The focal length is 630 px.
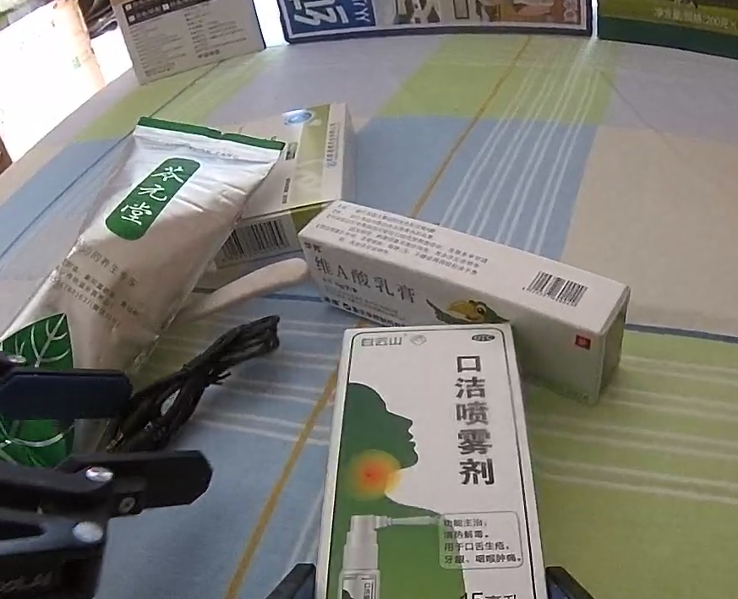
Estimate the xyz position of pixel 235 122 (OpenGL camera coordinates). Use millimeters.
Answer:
(-100, 134, -454)

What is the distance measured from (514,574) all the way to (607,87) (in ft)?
1.217

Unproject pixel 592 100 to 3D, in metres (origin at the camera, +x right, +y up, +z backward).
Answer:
(0.140, 0.135, -0.384)

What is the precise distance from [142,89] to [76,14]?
0.896 metres

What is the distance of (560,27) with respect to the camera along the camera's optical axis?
0.483 m

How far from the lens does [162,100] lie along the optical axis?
53.5 centimetres

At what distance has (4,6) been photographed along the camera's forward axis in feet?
3.744

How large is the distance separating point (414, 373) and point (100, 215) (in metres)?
0.163

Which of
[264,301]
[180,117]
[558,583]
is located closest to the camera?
[558,583]

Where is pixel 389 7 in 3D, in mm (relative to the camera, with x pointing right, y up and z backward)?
(12, 262, -521)

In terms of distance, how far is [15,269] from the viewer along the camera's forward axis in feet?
1.223

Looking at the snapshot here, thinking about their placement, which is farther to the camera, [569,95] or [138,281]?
[569,95]

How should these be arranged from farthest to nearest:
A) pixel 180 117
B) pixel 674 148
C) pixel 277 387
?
pixel 180 117 > pixel 674 148 > pixel 277 387

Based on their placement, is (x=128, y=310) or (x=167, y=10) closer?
(x=128, y=310)

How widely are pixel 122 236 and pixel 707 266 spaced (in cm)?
24.6

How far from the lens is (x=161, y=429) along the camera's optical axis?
22.2 centimetres

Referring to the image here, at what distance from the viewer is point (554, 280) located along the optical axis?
20.3cm

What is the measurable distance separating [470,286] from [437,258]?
0.76 inches

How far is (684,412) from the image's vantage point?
19.7cm

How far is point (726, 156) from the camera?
1.030 feet

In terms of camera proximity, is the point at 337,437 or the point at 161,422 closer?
the point at 337,437

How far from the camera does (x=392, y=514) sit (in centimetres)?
13.4

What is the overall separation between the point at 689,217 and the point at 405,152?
6.43 inches
